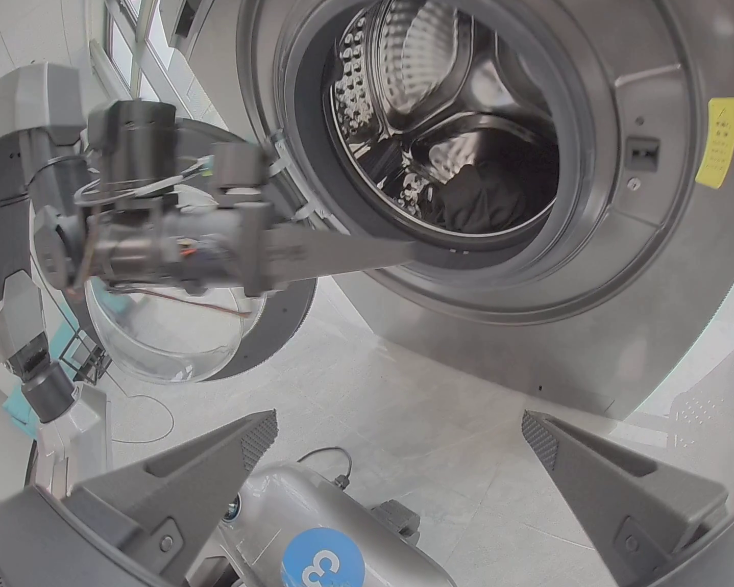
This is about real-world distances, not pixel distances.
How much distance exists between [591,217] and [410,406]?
0.514 metres

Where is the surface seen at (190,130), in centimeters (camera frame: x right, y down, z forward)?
(-22.9, -20.1, 26.7)

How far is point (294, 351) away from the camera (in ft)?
2.780

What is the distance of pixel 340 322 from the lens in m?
0.843

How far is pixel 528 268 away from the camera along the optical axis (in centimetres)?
23.1

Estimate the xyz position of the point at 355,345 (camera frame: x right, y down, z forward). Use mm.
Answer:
(-34, 146, 751)

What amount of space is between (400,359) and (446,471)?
11.22 inches

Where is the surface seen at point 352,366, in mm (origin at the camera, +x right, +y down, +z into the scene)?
(-41, 196, 704)

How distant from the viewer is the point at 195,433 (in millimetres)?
787

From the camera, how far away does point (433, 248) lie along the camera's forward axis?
0.366 metres

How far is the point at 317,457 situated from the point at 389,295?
1.408 ft

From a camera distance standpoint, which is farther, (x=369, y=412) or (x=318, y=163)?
(x=369, y=412)

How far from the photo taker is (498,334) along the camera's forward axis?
0.344 meters

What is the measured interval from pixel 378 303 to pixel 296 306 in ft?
0.532

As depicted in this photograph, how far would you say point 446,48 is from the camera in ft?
1.029

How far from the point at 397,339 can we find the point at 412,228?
1.063ft

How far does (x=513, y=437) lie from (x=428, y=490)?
0.616 feet

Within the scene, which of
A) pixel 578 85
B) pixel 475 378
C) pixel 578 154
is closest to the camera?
pixel 578 85

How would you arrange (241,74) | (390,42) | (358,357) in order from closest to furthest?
1. (241,74)
2. (390,42)
3. (358,357)

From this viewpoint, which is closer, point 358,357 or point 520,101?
point 520,101

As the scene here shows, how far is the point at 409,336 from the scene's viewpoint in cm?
56.4

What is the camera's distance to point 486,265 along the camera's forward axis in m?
0.283

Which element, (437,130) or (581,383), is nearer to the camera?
(581,383)
